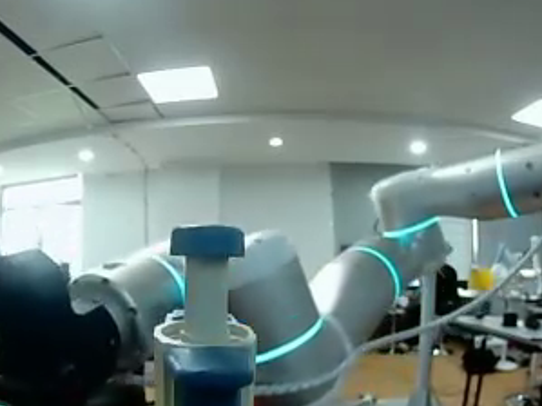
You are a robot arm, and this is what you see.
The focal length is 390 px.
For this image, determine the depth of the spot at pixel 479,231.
Roughly 5.53 metres.
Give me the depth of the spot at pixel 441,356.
Maybe 4.03 metres.
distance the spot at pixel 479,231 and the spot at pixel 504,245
0.54 metres
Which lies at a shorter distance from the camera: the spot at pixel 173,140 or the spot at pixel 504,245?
That would be the spot at pixel 173,140.
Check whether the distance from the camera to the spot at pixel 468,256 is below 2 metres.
No
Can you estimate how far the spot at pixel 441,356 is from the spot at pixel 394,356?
Best guess: 0.60 metres.
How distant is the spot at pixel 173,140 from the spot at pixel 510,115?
approx 3.87 metres
